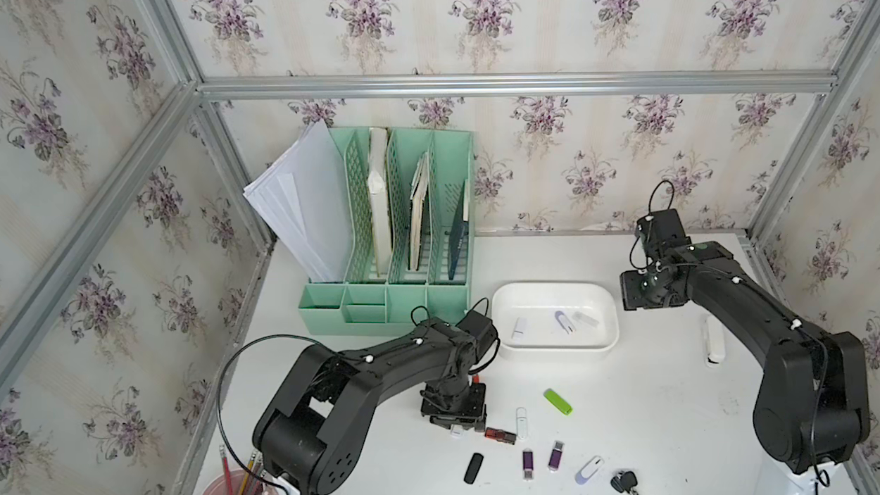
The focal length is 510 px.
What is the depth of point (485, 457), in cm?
88.9
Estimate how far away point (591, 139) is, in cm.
109.6
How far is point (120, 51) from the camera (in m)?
0.79
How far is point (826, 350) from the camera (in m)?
0.54
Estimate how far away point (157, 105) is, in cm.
87.7
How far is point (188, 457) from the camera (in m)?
0.94
